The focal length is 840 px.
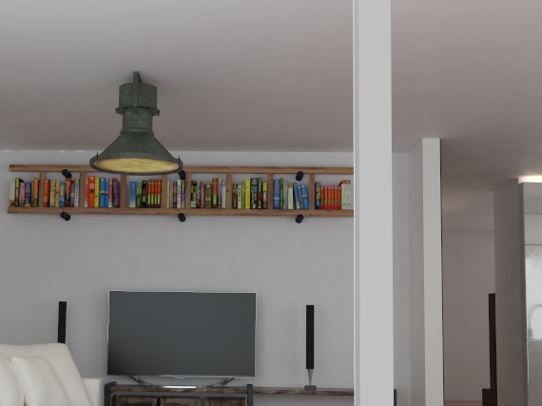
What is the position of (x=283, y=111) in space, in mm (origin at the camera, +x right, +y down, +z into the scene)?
(87, -647, 6070)

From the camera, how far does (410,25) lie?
14.5 feet

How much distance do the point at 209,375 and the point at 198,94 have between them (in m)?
2.48

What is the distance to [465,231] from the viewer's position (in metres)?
13.0

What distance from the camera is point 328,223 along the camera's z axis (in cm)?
732

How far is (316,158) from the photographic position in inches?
291

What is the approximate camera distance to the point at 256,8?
4.16m

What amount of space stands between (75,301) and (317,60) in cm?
335

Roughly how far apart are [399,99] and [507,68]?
83 centimetres

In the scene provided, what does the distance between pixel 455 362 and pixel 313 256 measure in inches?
246

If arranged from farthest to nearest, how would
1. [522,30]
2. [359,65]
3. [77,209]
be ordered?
1. [77,209]
2. [522,30]
3. [359,65]

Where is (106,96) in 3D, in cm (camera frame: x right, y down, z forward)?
(-111, -72, 565)

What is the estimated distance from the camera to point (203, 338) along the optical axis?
6.93 metres

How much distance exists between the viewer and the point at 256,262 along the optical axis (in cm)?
724

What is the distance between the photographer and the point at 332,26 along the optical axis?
441 centimetres

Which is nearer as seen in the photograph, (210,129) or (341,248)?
(210,129)

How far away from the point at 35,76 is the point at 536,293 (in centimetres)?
532

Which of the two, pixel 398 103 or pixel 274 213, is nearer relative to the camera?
pixel 398 103

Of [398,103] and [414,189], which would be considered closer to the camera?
[398,103]

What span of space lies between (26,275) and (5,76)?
244 centimetres

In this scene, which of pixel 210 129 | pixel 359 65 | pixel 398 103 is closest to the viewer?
pixel 359 65

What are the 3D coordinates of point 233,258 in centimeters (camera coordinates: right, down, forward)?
(-32, 47, 724)

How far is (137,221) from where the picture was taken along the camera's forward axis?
7.25 meters
